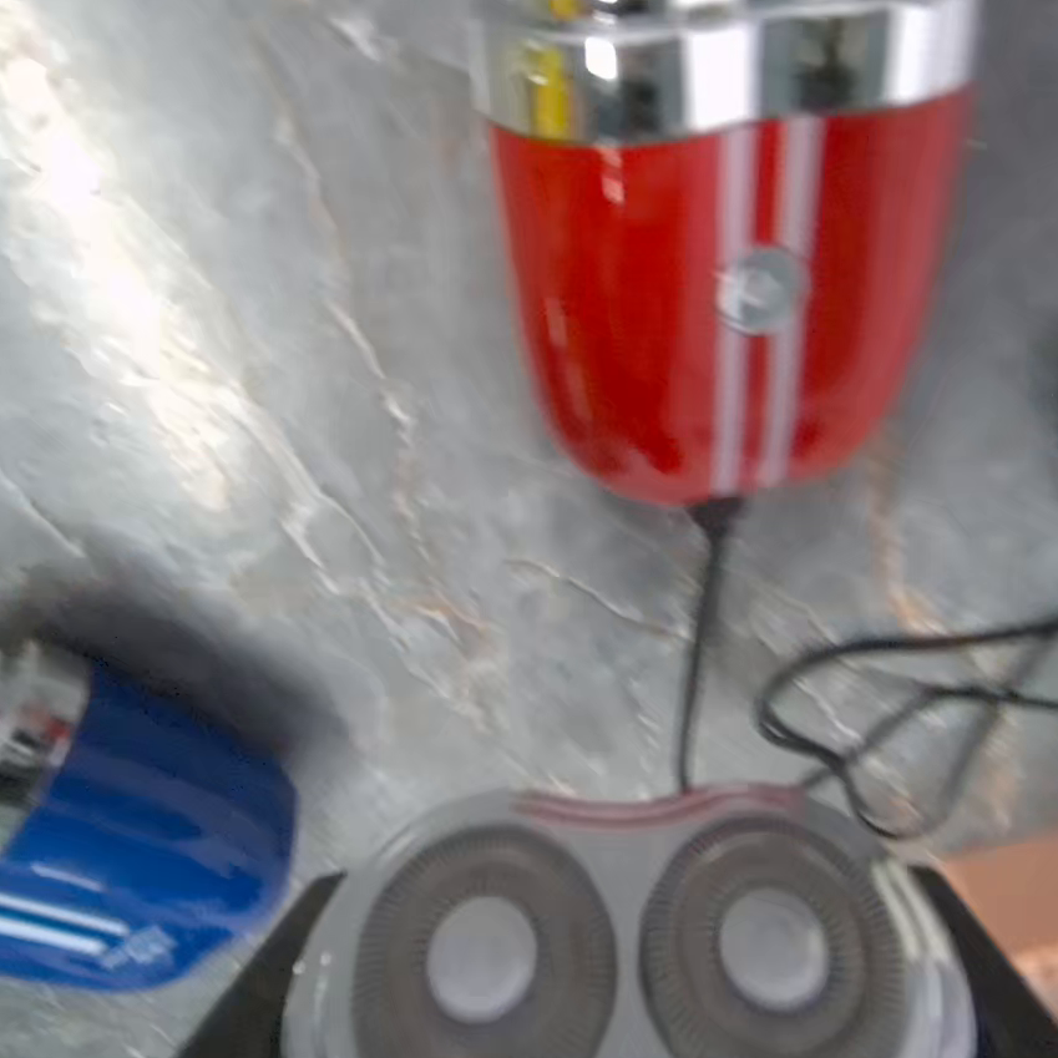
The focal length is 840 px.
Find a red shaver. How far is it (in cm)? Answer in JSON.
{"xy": [725, 55], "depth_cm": 8.2}
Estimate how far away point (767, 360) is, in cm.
10.3
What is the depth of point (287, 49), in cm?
10.4
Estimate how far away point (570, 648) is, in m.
0.175
